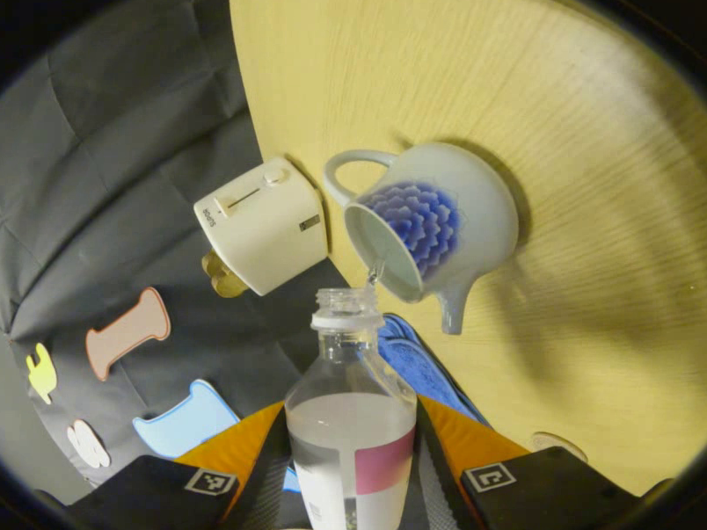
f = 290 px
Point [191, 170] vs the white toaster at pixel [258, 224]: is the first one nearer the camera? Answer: no
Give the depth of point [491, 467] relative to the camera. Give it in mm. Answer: I'd estimate 60 millimetres.
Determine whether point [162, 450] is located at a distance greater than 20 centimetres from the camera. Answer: yes
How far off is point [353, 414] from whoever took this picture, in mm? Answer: 93 millimetres.
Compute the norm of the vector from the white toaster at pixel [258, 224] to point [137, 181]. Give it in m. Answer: It comes to 0.486 metres.
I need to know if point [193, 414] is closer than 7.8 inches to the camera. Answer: no
